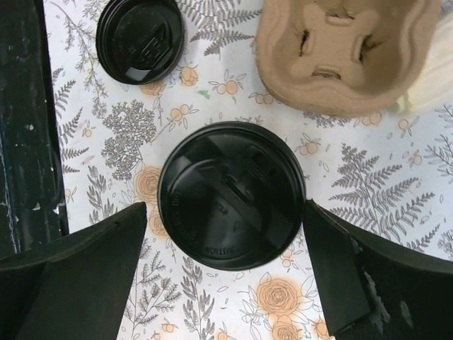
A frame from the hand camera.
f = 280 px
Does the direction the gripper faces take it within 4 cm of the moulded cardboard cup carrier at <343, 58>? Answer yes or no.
no
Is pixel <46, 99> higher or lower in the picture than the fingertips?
higher
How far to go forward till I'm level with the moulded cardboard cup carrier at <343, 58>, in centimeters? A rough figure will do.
12
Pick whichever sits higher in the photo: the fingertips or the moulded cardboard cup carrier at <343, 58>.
the moulded cardboard cup carrier at <343, 58>
